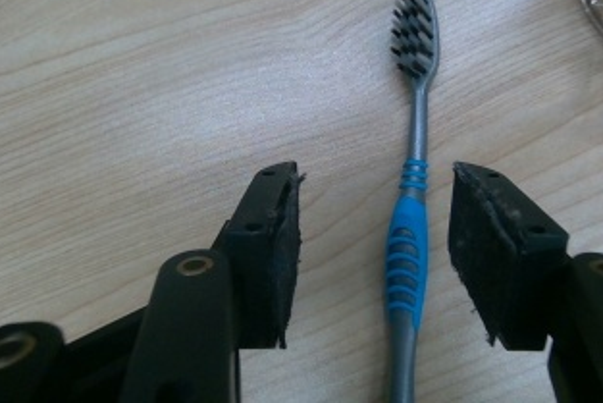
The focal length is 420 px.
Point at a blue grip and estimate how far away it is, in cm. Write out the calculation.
Position in the image: (407, 241)
Endpoints: (406, 195), (406, 309)
Apparent size = 309 - 195 = 114 px
Real size ~ 3.3 cm
Distance = focal length * real size / apparent size = 420 * 3.3 / 114 = 12.2 cm
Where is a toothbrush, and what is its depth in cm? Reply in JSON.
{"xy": [415, 45], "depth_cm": 12.7}
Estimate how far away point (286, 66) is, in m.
0.146
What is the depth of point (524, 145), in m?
0.136
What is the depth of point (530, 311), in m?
0.075
